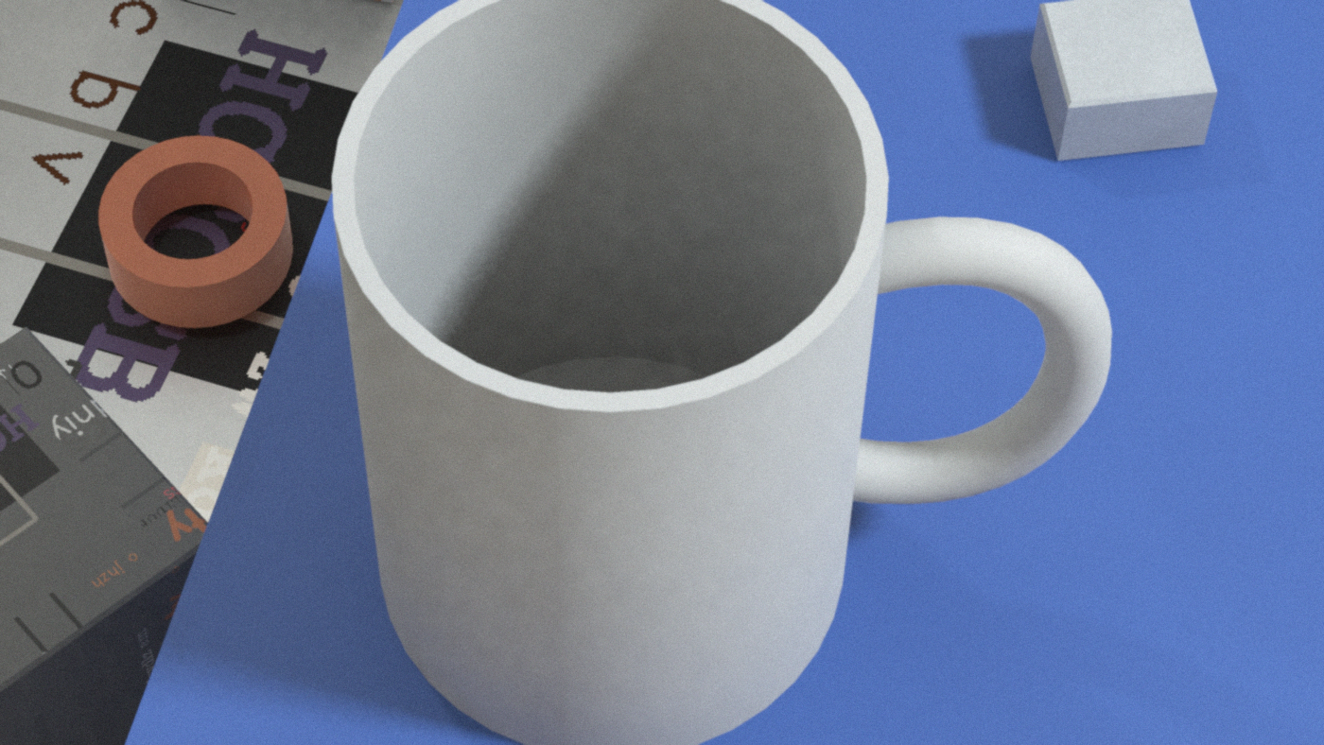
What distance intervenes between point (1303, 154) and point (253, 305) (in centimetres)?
35.6

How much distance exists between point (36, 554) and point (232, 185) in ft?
1.00

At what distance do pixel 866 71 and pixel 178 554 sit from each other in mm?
152

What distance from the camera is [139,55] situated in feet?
2.94

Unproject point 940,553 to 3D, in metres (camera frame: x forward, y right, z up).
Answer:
(0.524, 0.046, -0.030)

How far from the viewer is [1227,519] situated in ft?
1.73

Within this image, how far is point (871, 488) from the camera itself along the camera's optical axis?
50.0cm

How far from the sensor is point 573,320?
530mm

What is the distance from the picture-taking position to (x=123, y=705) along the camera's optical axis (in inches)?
23.00

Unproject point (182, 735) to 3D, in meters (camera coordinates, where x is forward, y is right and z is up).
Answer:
(0.505, -0.076, -0.058)

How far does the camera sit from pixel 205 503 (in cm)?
81.6

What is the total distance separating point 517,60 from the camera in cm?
46.8

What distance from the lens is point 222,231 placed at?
0.86 meters

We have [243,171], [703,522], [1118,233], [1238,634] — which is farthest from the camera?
[243,171]

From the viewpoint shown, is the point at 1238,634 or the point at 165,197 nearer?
the point at 1238,634

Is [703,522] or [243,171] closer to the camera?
[703,522]

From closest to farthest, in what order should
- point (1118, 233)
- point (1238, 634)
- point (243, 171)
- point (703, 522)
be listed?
1. point (703, 522)
2. point (1238, 634)
3. point (1118, 233)
4. point (243, 171)

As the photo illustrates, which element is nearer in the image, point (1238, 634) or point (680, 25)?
point (680, 25)

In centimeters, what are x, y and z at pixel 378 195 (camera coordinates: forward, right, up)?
(46.0, -4.1, 2.6)

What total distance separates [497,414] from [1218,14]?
219 mm

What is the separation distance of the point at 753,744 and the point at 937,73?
14.1cm

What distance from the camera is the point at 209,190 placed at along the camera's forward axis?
0.86m

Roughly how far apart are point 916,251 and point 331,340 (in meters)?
0.14
